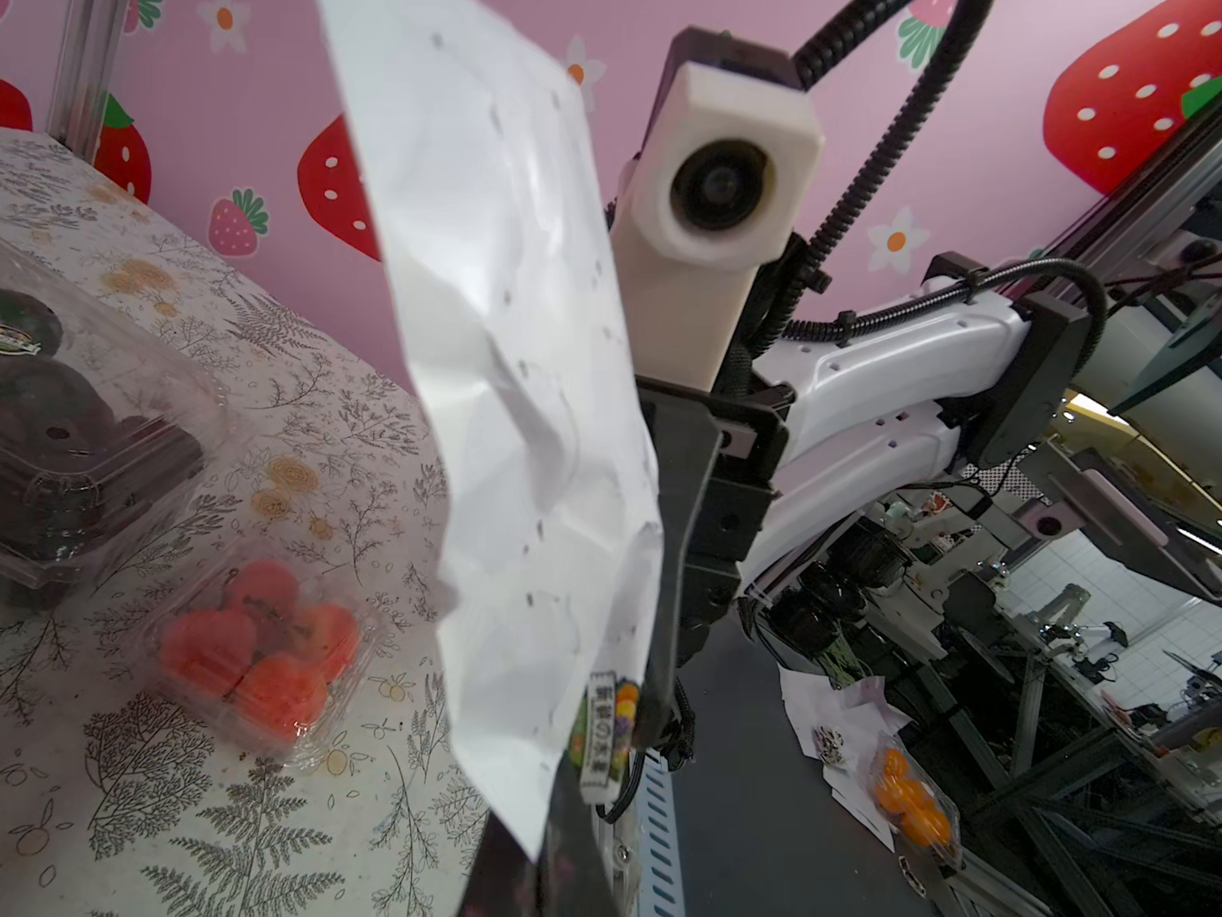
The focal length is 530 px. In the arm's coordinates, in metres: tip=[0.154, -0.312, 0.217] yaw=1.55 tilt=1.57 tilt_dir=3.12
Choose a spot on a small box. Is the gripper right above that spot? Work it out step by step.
Small box: at (261, 643)
Going straight down, the gripper lands: below the image
Gap right in the image ≈ -0.064 m
Gap up in the image ≈ 0.136 m
Image right, in the arm's axes = (cos(yaw), sin(yaw)) = (cos(1.55), sin(1.55)) = (0.021, 1.000)
Image up, in the arm's axes = (-sin(yaw), cos(yaw)) = (-1.000, 0.021)
Move = gap right × image right + gap up × image up = -0.064 × (0.021, 1.000) + 0.136 × (-1.000, 0.021) = (-0.137, -0.061) m
Target = tip + move = (0.154, -0.312) + (-0.137, -0.061) = (0.017, -0.373) m
Length of the move = √((-0.137)² + (-0.061)²) = 0.150 m
Lined up (within 0.02 m)? 0.150 ≥ 0.02, so no
